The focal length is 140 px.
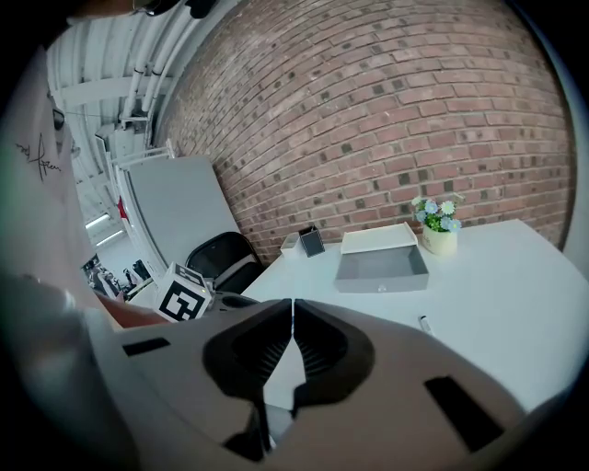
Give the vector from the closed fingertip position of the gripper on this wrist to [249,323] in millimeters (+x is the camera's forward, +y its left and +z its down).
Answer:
(-40, 18, -3)

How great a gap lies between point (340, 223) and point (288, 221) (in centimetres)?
29.2

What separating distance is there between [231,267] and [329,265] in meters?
0.57

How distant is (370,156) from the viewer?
0.46 meters

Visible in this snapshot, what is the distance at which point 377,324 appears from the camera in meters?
0.06

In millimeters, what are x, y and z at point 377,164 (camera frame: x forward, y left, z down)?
(461, -317, -262)

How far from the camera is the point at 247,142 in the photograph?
2.208 ft

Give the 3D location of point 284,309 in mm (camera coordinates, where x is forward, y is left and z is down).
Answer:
(94, 8, 57)

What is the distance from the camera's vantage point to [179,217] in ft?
1.96

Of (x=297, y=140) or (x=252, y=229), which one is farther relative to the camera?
(x=252, y=229)

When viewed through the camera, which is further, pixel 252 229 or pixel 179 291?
pixel 252 229

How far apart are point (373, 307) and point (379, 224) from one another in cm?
38.6

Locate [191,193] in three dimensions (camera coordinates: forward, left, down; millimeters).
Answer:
(662, 587, -216)

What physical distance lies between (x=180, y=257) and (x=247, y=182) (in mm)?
559

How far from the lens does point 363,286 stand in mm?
334

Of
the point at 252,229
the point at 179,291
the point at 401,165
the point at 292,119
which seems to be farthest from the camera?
the point at 252,229

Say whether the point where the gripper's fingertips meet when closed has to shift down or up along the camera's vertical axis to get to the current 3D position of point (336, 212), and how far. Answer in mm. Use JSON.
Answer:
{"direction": "up", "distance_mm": 142}

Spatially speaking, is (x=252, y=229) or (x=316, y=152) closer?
(x=316, y=152)

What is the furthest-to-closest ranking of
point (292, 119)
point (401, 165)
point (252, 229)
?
point (252, 229) > point (292, 119) > point (401, 165)

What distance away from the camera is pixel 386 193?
492mm

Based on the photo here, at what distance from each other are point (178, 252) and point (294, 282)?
1.951ft

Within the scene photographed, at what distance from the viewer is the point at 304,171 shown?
2.015 feet

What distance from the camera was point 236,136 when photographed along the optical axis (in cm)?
68.6

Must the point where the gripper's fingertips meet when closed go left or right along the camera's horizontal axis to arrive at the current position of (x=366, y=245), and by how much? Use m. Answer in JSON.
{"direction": "right", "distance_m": 0.242}

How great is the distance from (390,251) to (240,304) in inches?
17.57

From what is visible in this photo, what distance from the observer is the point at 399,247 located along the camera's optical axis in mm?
373

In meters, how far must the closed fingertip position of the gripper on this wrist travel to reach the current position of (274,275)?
0.53
